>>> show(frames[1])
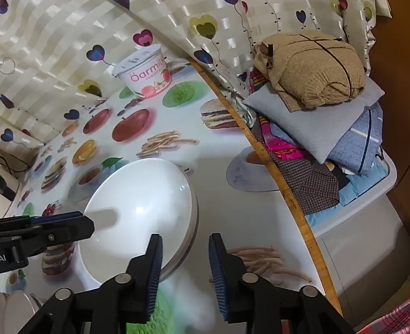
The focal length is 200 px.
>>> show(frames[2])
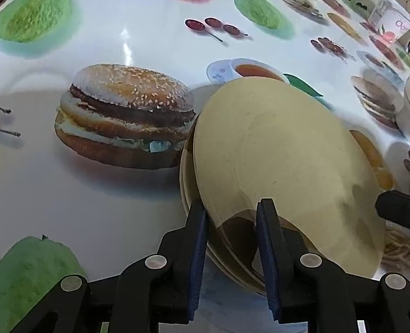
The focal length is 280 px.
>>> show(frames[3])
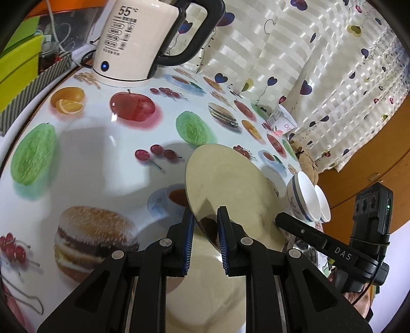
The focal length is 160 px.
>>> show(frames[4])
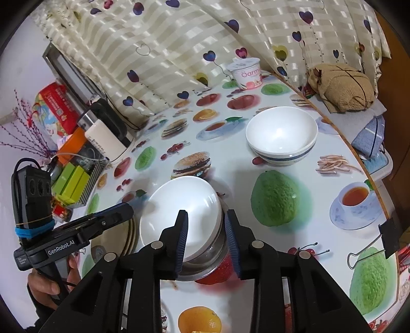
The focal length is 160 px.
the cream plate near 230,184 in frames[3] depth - 7.0 inches
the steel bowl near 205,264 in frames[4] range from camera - 5.9 inches
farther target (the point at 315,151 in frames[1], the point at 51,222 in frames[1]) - The point at 315,151 in frames[1]
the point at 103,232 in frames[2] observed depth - 5.4 inches
